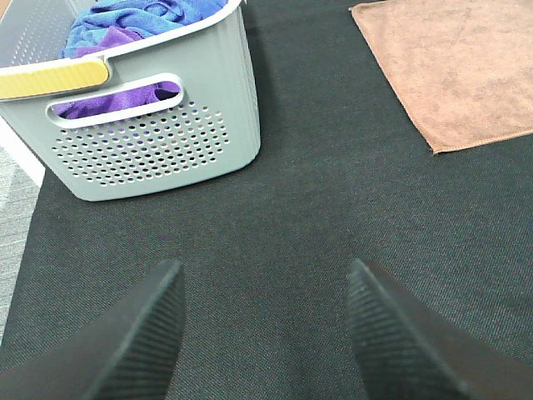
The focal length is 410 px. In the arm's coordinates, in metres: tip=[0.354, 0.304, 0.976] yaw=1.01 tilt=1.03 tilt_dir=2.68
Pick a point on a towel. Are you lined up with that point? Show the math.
Towel: pixel (152, 93)
Spot straight below the gripper: below the picture
Error right in the picture ≈ -0.144 m
Error up in the picture ≈ 0.295 m
Picture right, in the arm's axes = (cos(yaw), sin(yaw)) = (cos(1.01), sin(1.01)) = (0.532, 0.847)
Picture up, in the arm's axes = (-sin(yaw), cos(yaw)) = (-0.847, 0.532)
Move = error right × picture right + error up × picture up = -0.144 × (0.532, 0.847) + 0.295 × (-0.847, 0.532) = (-0.326, 0.035) m
Goal = tip + move = (0.354, 0.304) + (-0.326, 0.035) = (0.028, 0.339) m
Length of the move = √((-0.326)² + 0.035²) = 0.328 m
Lined up (within 0.02 m)? 0.328 ≥ 0.02, so no
